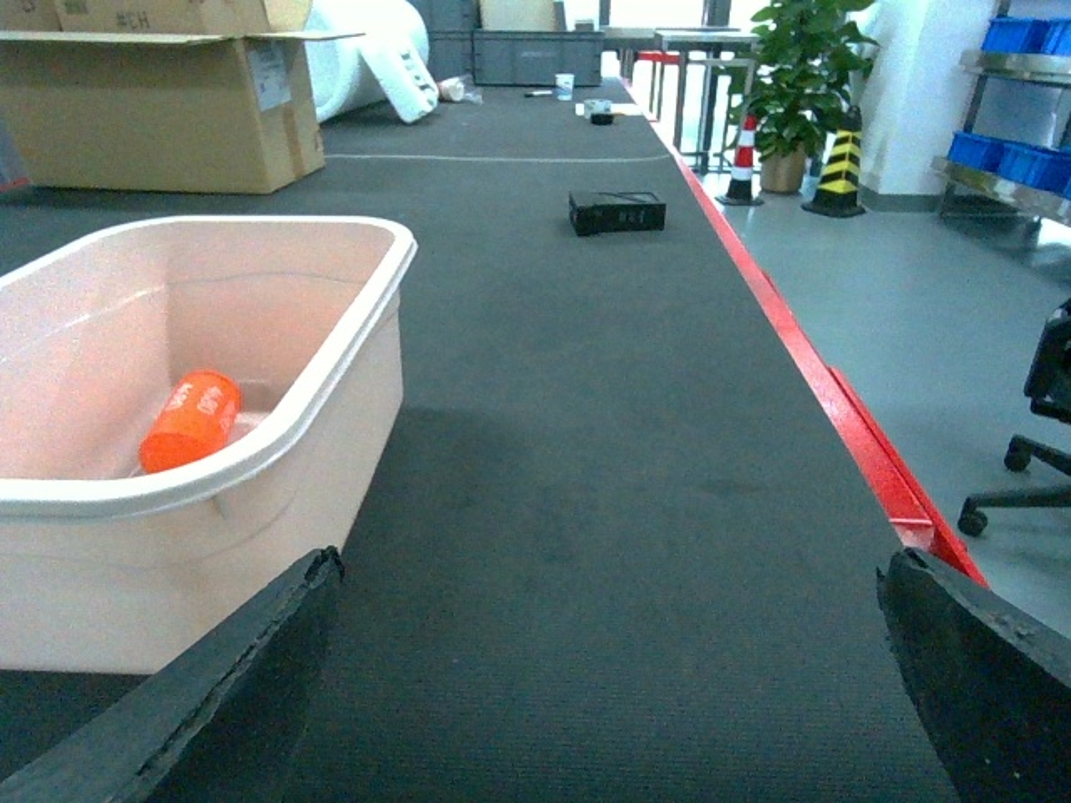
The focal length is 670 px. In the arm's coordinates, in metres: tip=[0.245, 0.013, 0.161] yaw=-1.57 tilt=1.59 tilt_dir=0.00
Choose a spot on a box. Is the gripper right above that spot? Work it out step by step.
Box: at (360, 320)
Going straight down, the gripper lands: below the image
Offset right in the image: about -0.109 m
Offset up in the image: about 0.252 m
Image right, in the arm's axes = (cos(yaw), sin(yaw)) = (cos(-1.57), sin(-1.57)) = (0.001, -1.000)
Image up, in the arm's axes = (-sin(yaw), cos(yaw)) = (1.000, 0.001)
Move = offset right * image right + offset up * image up = -0.109 * (0.001, -1.000) + 0.252 * (1.000, 0.001) = (0.252, 0.109) m
New position = tip + move = (0.245, 0.013) + (0.252, 0.109) = (0.497, 0.122) m
Distance to move = sqrt(0.252^2 + 0.109^2) = 0.275 m
Lined up (within 0.02 m)? 0.275 >= 0.02, so no
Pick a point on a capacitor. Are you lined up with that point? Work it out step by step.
Capacitor: at (189, 420)
Going straight down, the gripper lands: below the image
Offset right in the image: about -0.256 m
Offset up in the image: about 0.316 m
Image right, in the arm's axes = (cos(yaw), sin(yaw)) = (cos(-1.57), sin(-1.57)) = (0.001, -1.000)
Image up, in the arm's axes = (-sin(yaw), cos(yaw)) = (1.000, 0.001)
Move = offset right * image right + offset up * image up = -0.256 * (0.001, -1.000) + 0.316 * (1.000, 0.001) = (0.316, 0.256) m
New position = tip + move = (0.245, 0.013) + (0.316, 0.256) = (0.561, 0.269) m
Distance to move = sqrt(0.316^2 + 0.256^2) = 0.407 m
Lined up (within 0.02 m)? 0.407 >= 0.02, so no
